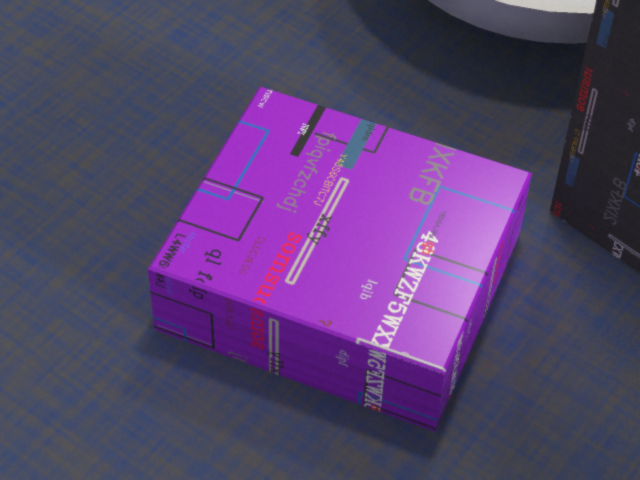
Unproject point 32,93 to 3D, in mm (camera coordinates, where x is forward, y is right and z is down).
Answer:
(488, -92, -47)

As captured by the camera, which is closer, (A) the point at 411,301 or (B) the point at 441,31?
(A) the point at 411,301

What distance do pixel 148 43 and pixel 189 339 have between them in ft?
0.398

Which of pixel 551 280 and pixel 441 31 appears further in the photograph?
pixel 441 31

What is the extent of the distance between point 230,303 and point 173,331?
0.098 feet

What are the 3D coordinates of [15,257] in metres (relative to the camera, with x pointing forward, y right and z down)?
(0.447, -0.090, 0.005)

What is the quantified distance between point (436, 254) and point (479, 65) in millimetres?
108

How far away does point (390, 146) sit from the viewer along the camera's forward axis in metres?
0.437

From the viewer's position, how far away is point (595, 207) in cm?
44.4

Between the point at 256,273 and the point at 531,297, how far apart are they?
8.6 cm

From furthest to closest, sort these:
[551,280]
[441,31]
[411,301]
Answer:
[441,31]
[551,280]
[411,301]

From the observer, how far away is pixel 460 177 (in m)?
0.430

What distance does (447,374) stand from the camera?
0.397 metres

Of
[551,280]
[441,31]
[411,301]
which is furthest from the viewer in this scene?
[441,31]

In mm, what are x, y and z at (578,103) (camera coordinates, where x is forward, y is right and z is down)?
(423, 72, -38)

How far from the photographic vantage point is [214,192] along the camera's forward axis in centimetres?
42.5

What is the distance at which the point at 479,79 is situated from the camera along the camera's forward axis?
0.496 meters

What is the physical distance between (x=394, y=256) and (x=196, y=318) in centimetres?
5.7

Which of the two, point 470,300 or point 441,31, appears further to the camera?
point 441,31

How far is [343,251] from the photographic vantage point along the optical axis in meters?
0.413

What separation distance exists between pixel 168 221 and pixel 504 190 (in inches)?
4.02

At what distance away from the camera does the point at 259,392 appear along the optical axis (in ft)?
1.379

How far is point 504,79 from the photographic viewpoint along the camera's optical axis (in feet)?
1.629
